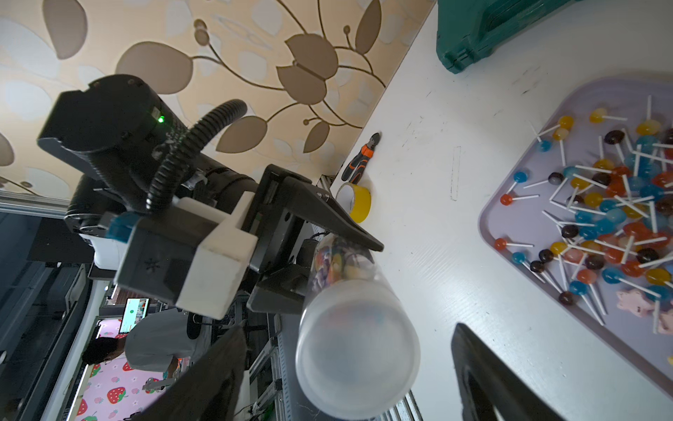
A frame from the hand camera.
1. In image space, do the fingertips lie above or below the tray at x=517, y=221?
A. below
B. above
A. below
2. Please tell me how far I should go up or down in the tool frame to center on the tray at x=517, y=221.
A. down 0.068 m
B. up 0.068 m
A. down 0.068 m
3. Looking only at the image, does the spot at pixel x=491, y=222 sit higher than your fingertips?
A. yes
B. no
A. yes
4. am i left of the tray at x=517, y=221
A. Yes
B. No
A. Yes
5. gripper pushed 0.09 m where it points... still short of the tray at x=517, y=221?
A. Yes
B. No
A. Yes
